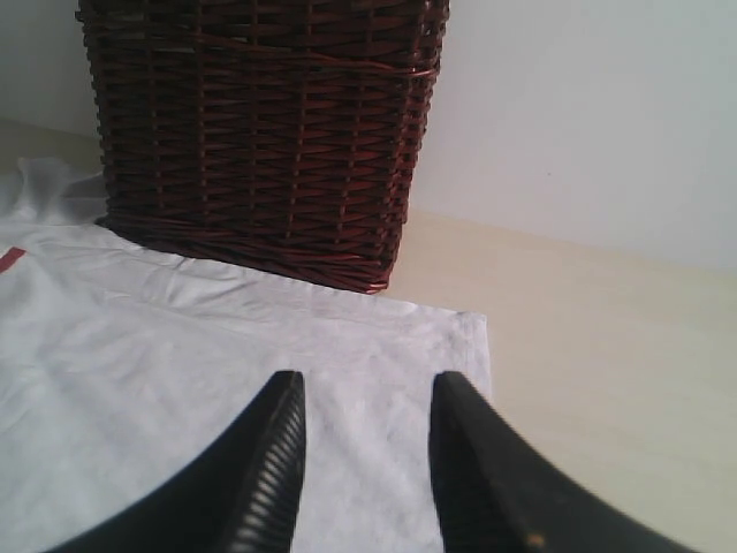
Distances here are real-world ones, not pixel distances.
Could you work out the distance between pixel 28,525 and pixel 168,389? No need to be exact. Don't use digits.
One hundred fourteen millimetres
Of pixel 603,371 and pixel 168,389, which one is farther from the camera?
Pixel 603,371
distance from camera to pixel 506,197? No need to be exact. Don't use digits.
Six hundred eighty-two millimetres
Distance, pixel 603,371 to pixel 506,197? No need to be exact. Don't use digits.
Two hundred sixty-three millimetres
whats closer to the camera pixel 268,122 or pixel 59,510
Pixel 59,510
